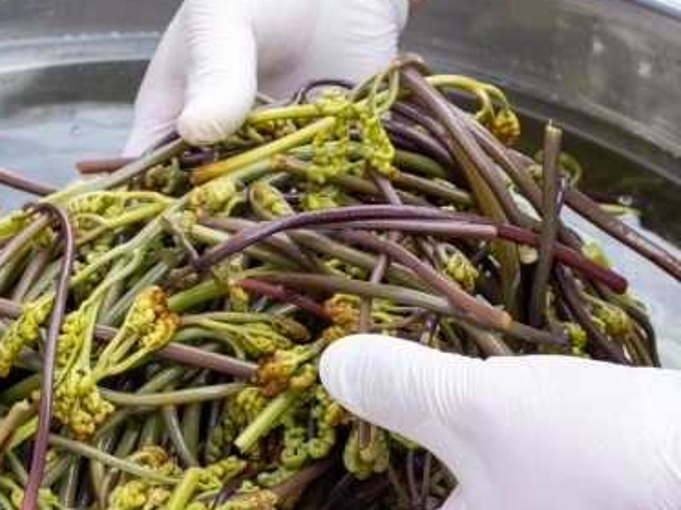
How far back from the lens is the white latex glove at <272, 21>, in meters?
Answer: About 1.114 meters
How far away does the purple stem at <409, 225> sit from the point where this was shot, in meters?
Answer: About 0.918 meters
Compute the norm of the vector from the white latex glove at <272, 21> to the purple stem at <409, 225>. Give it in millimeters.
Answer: About 219 millimeters
